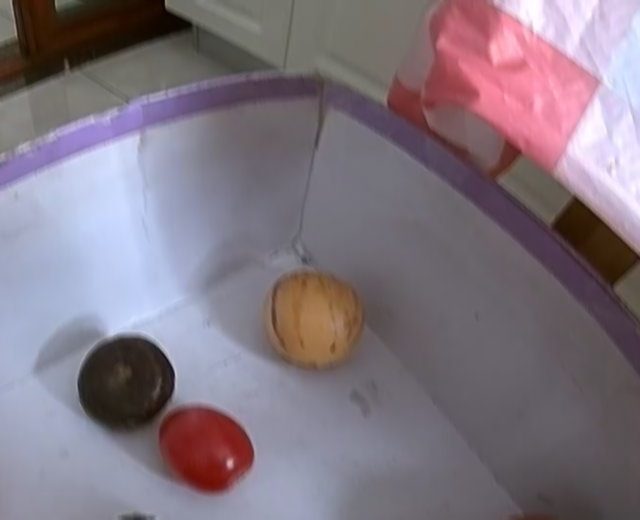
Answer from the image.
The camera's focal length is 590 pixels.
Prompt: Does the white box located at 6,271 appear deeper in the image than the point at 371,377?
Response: No.

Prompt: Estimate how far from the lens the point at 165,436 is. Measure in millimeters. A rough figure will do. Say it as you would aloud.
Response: Two hundred twenty-nine millimetres.

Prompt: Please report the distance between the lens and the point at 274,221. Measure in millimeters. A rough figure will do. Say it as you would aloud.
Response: Three hundred thirteen millimetres.

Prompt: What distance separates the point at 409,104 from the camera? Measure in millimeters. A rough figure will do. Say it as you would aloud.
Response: Two hundred thirty-nine millimetres.

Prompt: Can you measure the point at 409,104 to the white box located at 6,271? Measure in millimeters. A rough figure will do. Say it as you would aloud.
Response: One hundred seventy-seven millimetres.

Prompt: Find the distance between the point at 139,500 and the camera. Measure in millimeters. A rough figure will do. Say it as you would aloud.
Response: Two hundred twenty-six millimetres.

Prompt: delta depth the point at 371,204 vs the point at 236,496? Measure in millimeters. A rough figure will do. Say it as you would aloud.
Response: Forty-six millimetres.

